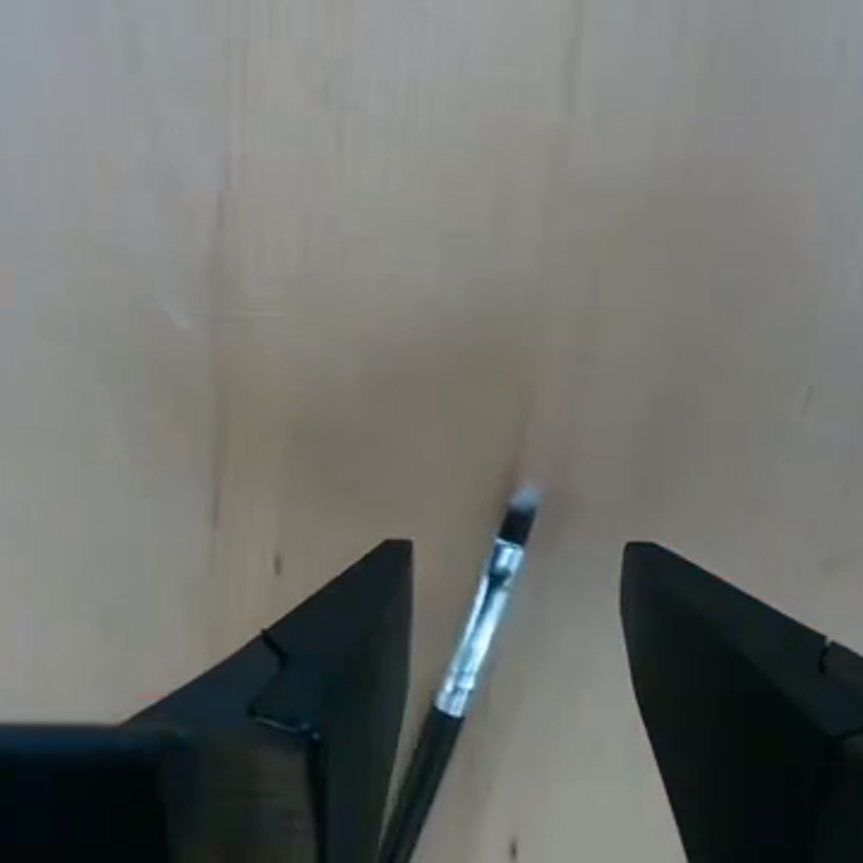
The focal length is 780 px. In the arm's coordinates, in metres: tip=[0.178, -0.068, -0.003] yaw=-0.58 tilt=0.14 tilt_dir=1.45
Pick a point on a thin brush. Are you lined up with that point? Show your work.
Thin brush: pixel (483, 634)
Spot straight below the gripper: (513, 549)
Error right in the picture: about -0.005 m
Error up in the picture: about -0.014 m
Picture right, in the arm's axes = (cos(yaw), sin(yaw)) = (cos(-0.58), sin(-0.58)) = (0.836, -0.548)
Picture up, in the arm's axes = (-sin(yaw), cos(yaw)) = (0.548, 0.836)
Move = error right * picture right + error up * picture up = -0.005 * (0.836, -0.548) + (-0.014) * (0.548, 0.836) = (-0.012, -0.009) m
Target = tip + move = (0.178, -0.068) + (-0.012, -0.009) = (0.166, -0.077) m
Length of the move = sqrt((-0.012)^2 + (-0.009)^2) = 0.015 m
Lined up (within 0.02 m)? 0.015 < 0.02, so yes
